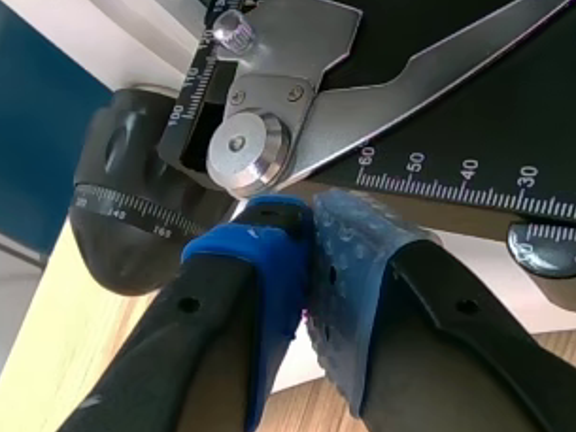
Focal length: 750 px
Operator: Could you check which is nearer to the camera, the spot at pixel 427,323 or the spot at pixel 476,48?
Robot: The closer one is the spot at pixel 427,323.
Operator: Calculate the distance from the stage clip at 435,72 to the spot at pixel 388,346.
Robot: 5.6 cm or so.
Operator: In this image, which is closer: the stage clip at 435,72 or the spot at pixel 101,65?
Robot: The stage clip at 435,72 is closest.
